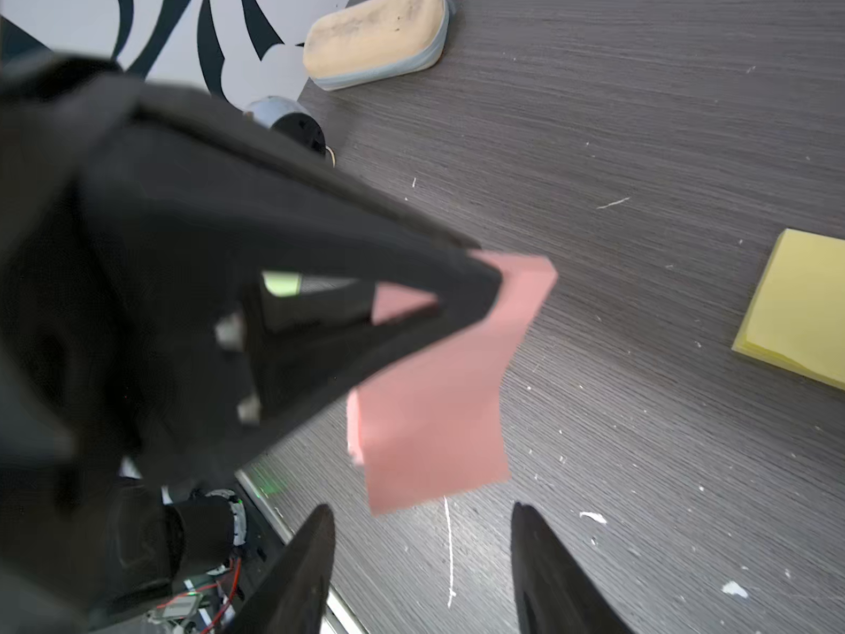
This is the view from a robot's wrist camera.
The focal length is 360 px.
[request] to point at the pink page how must the gripper move in left right and up down
[reply] That's 0.8 centimetres left and 0.1 centimetres up.
[request] Along the gripper's axis, how far is the pink page ahead of the jaws?
[reply] About 2.0 centimetres along the axis.
